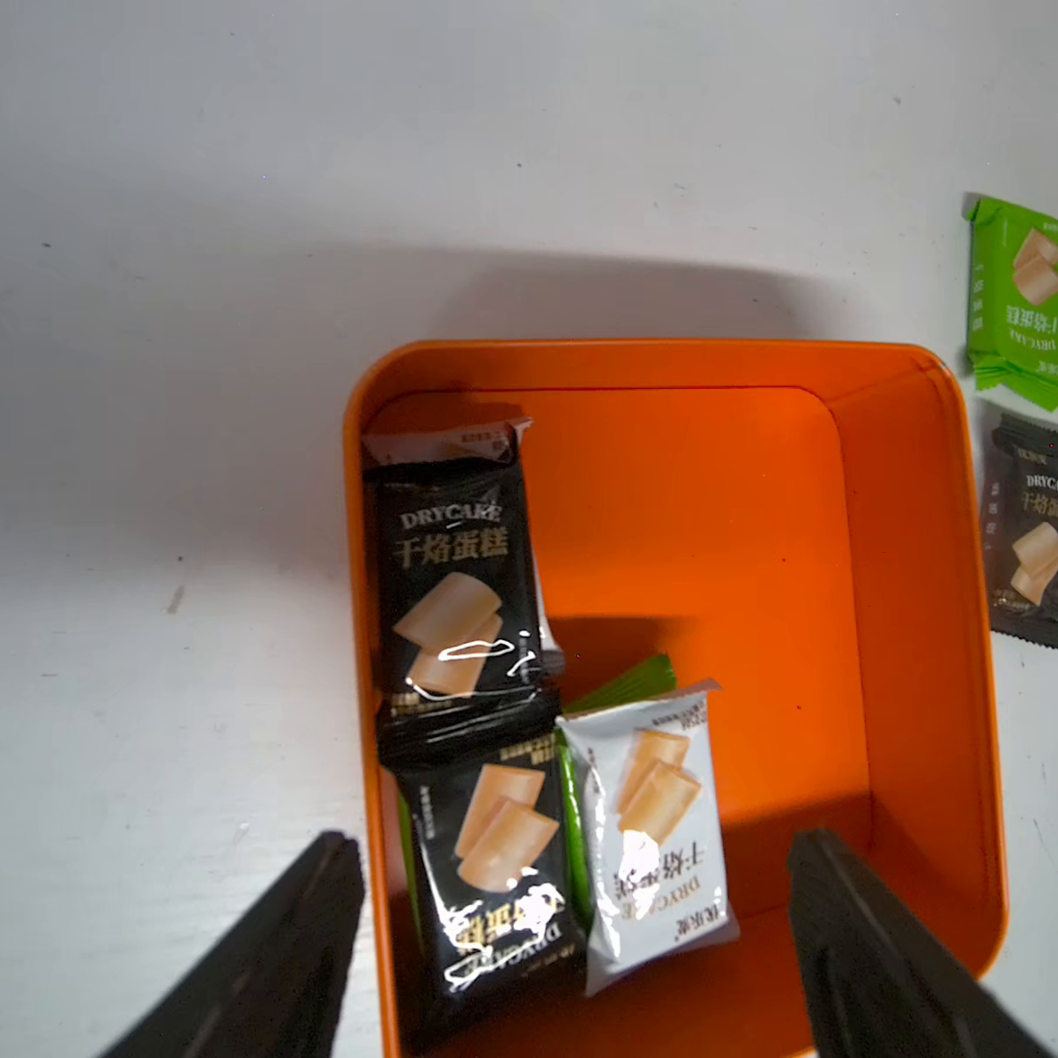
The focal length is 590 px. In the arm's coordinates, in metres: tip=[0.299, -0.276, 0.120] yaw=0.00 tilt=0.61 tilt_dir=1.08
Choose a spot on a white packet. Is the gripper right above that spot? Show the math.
White packet: pixel (659, 826)
Going straight down, the gripper lands at: (493, 722)
Error right in the picture ≈ 0.050 m
Error up in the picture ≈ -0.032 m
Picture right, in the arm's axes = (cos(yaw), sin(yaw)) = (cos(0.00), sin(0.00)) = (1.000, 0.000)
Picture up, in the arm's axes = (-sin(yaw), cos(yaw)) = (0.000, 1.000)
Move = error right × picture right + error up × picture up = 0.050 × (1.000, 0.000) + (-0.032) × (0.000, 1.000) = (0.050, -0.032) m
Target = tip + move = (0.299, -0.276) + (0.050, -0.032) = (0.349, -0.308) m
Length of the move = √(0.050² + (-0.032)²) = 0.059 m
Lined up (within 0.02 m)? 0.059 ≥ 0.02, so no
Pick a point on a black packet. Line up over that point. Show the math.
Black packet: pixel (453, 550)
Going straight down, the gripper lands at: (493, 722)
Error right in the picture ≈ -0.012 m
Error up in the picture ≈ 0.046 m
Picture right, in the arm's axes = (cos(yaw), sin(yaw)) = (cos(0.00), sin(0.00)) = (1.000, 0.000)
Picture up, in the arm's axes = (-sin(yaw), cos(yaw)) = (0.000, 1.000)
Move = error right × picture right + error up × picture up = -0.012 × (1.000, 0.000) + 0.046 × (0.000, 1.000) = (-0.012, 0.046) m
Target = tip + move = (0.299, -0.276) + (-0.012, 0.046) = (0.287, -0.230) m
Length of the move = √((-0.012)² + 0.046²) = 0.048 m
Lined up before the move (within 0.02 m)? 0.048 ≥ 0.02, so no
